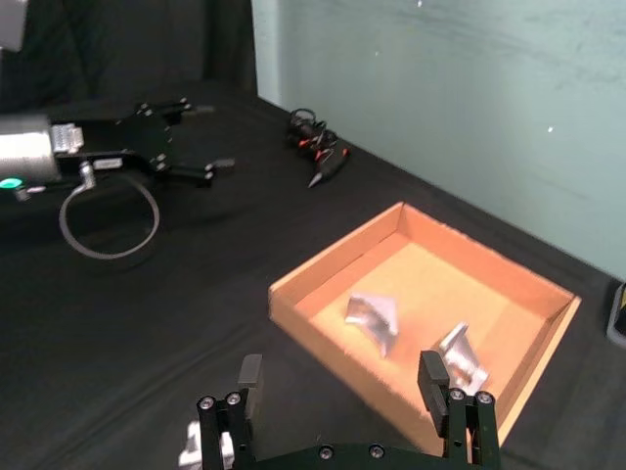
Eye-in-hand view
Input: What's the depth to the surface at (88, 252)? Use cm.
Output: Approximately 33.6 centimeters.
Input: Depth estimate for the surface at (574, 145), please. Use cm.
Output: Approximately 64.6 centimeters.
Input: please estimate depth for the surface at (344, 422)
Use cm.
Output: Approximately 28.4 centimeters.
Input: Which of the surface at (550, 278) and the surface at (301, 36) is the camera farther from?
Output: The surface at (301, 36).
